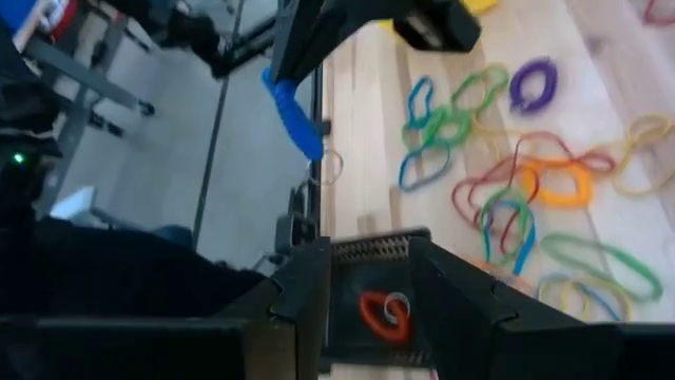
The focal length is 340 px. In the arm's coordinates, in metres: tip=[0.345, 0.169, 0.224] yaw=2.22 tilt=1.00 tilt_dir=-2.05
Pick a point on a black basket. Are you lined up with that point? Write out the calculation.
Black basket: pixel (369, 259)
Spot straight below the gripper: (509, 329)
Offset right in the image: about -0.119 m
Offset up in the image: about 0.076 m
Image right, in the arm's axes = (cos(yaw), sin(yaw)) = (cos(2.22), sin(2.22)) = (-0.605, 0.797)
Image up, in the arm's axes = (-sin(yaw), cos(yaw)) = (-0.797, -0.605)
Move = offset right * image right + offset up * image up = -0.119 * (-0.605, 0.797) + 0.076 * (-0.797, -0.605) = (0.011, -0.141) m
Goal = tip + move = (0.345, 0.169) + (0.011, -0.141) = (0.356, 0.028) m
Length of the move = sqrt(0.011^2 + (-0.141)^2) = 0.141 m
Lined up (within 0.02 m)? 0.141 >= 0.02, so no
